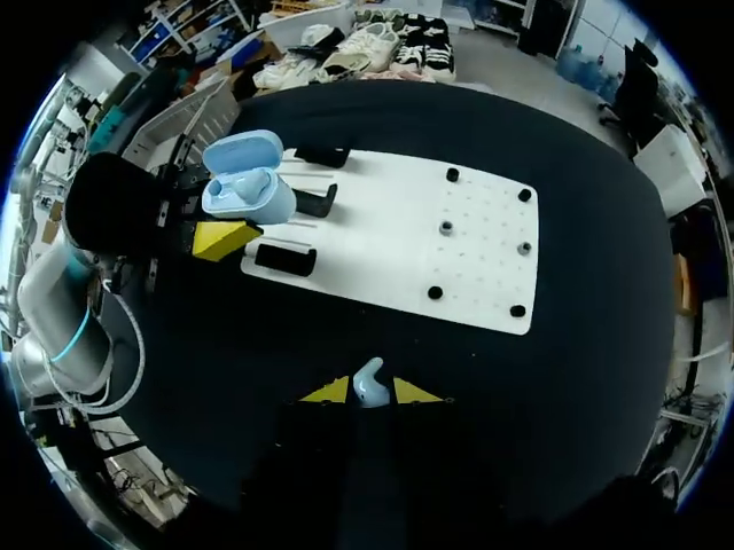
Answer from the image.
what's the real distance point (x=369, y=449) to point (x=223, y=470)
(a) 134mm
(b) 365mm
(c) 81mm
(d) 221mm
d
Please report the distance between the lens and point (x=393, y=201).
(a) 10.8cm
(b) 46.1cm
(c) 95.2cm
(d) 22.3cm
d
